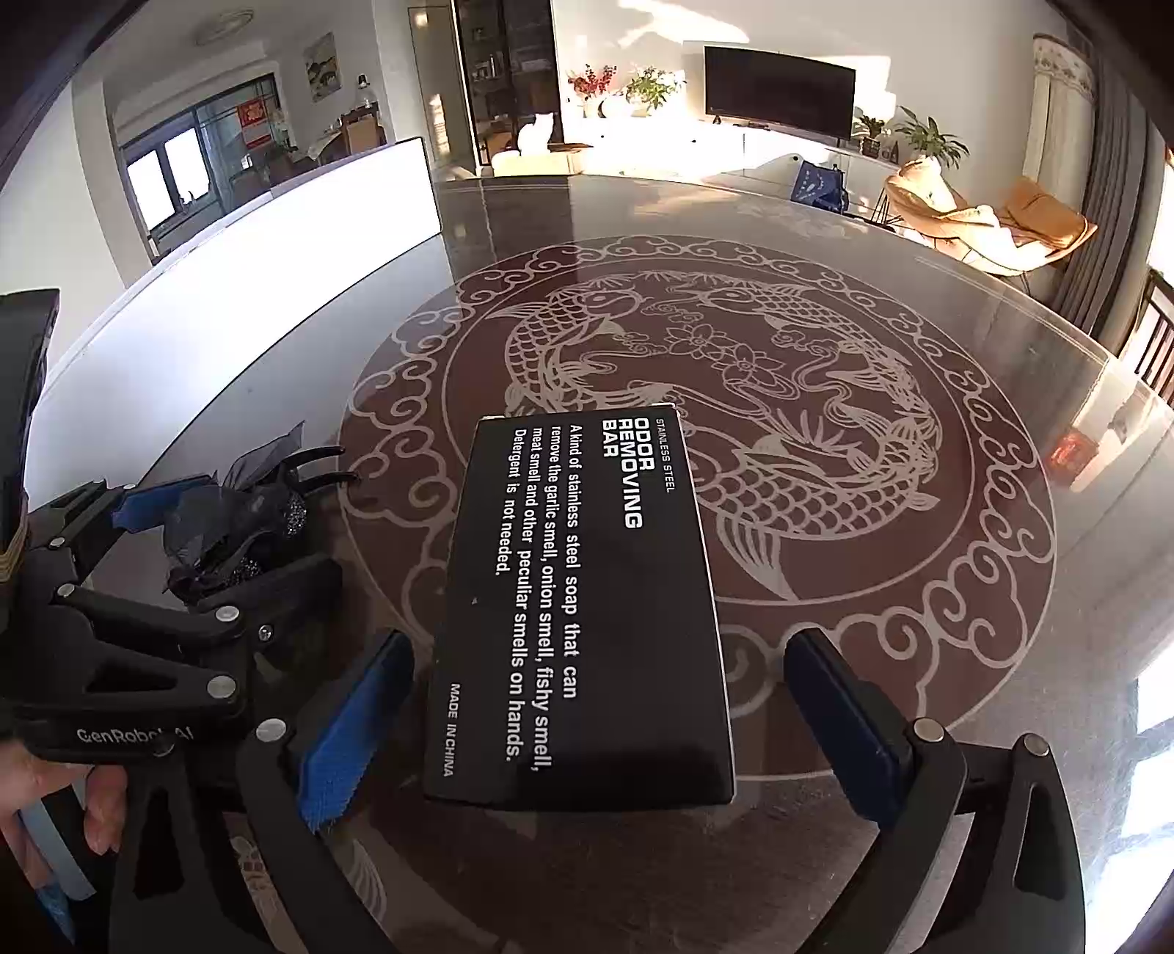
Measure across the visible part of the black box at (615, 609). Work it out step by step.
True size ~ 5.6 cm
Edges: (447, 620), (713, 603)
Size in the image = sqrt((713 - 447)**2 + (620 - 603)**2) = 267 px
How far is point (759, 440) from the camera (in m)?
0.165
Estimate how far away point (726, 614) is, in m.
0.125
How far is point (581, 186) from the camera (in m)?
0.433
